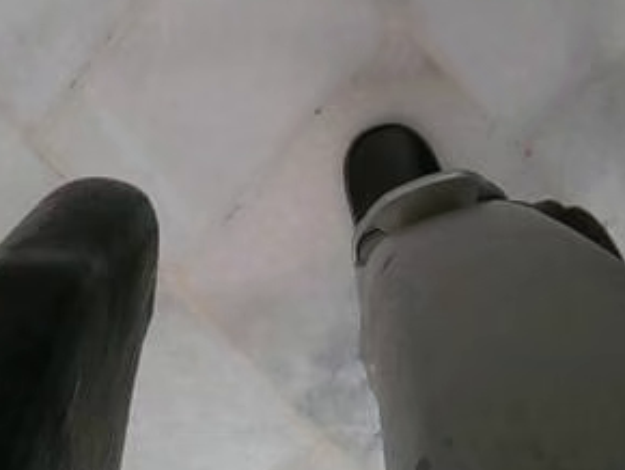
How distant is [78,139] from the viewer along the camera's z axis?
2.092 ft

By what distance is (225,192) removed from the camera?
64.0 cm

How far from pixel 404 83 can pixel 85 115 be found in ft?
0.762

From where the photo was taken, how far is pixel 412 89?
0.620m

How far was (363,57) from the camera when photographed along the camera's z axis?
0.617 m

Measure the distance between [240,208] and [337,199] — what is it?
0.232ft

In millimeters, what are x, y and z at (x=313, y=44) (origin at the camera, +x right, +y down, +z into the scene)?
(1, -136, 617)

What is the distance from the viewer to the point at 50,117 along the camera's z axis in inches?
25.02

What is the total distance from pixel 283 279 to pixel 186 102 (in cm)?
14.7

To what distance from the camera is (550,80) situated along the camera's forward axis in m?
0.615

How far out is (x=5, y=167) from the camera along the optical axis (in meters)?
0.645

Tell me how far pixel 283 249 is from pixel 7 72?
9.39 inches

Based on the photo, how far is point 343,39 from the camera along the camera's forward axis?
2.018ft

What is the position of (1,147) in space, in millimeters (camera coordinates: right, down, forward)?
(-229, -64, 642)

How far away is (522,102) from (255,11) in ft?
0.661

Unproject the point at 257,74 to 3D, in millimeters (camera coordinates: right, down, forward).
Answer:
(-40, -115, 622)

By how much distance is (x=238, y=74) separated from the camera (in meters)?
0.623

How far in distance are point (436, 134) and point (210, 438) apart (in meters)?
0.282
